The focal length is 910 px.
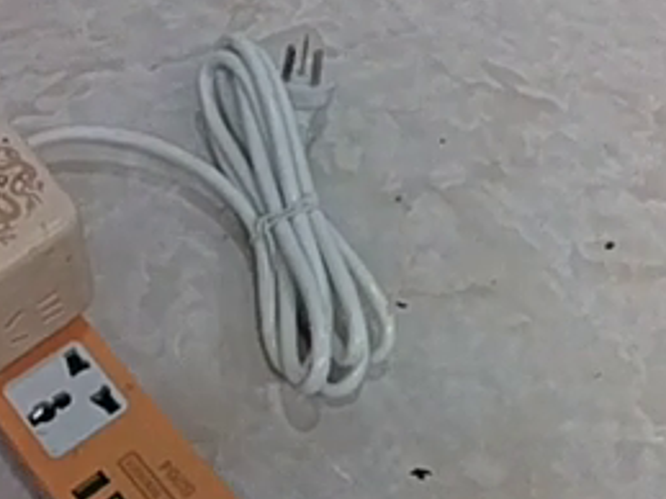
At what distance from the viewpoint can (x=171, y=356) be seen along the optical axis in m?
0.357

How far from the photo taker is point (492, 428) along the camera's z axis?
0.362 m

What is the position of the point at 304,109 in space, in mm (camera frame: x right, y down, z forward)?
(-13, -64, 415)

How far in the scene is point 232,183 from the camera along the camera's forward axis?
1.255 ft

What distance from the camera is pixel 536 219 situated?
1.412 feet

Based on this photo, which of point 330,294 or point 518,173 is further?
point 518,173

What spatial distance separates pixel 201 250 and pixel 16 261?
12.6 cm

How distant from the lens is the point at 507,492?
13.65 inches

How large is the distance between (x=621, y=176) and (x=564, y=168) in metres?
0.033

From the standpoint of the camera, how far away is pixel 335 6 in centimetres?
49.6

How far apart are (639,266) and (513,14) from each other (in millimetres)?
181

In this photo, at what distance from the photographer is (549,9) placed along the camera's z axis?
53.1 centimetres

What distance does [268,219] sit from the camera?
0.367 m

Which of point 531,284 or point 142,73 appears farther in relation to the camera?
point 142,73

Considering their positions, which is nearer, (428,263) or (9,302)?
(9,302)

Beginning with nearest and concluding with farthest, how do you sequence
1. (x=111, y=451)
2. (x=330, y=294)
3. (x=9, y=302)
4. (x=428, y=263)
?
(x=9, y=302) < (x=111, y=451) < (x=330, y=294) < (x=428, y=263)

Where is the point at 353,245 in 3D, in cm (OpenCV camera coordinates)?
(0.9, -0.2, 40.4)

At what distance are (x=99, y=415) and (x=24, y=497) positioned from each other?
4.7 cm

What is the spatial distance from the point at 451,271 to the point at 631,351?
90 mm

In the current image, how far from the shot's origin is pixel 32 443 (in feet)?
0.970

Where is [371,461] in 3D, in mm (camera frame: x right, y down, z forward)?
(14, 82, 345)

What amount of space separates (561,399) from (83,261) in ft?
0.674

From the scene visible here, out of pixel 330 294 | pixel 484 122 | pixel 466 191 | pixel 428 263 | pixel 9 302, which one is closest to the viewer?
pixel 9 302
